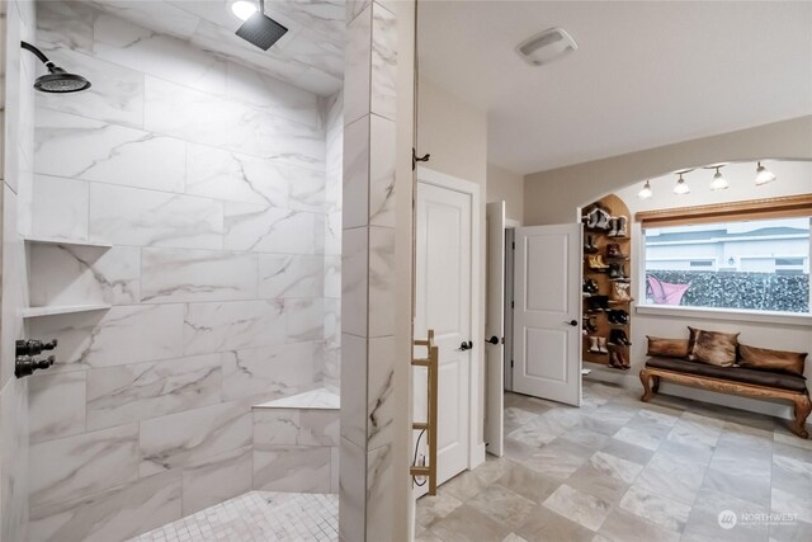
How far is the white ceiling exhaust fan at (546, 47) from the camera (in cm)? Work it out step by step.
Endpoints: (521, 58), (571, 36)
Real size ~ 32.0 cm
Size in pixels = sqrt((571 - 521)**2 + (58 - 36)**2) = 55 px
Focal length ~ 340 px
Depth = focal length * real size / size in pixels = 340 * 32.0 / 55 = 197.8 cm
